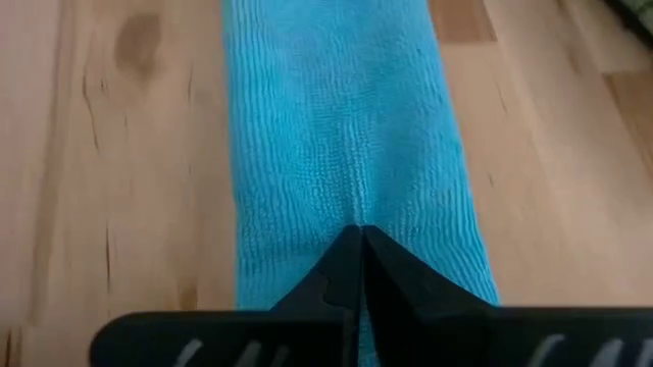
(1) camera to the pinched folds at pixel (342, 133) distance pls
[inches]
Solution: Somewhere near 4.4 in.
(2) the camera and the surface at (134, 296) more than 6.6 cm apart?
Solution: Yep.
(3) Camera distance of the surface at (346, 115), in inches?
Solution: 4.5 in or so.
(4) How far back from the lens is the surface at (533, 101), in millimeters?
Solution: It's about 128 mm away.
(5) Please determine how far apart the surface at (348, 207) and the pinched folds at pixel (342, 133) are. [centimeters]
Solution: That's roughly 2.6 cm.
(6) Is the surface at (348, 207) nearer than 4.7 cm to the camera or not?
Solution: Nope.
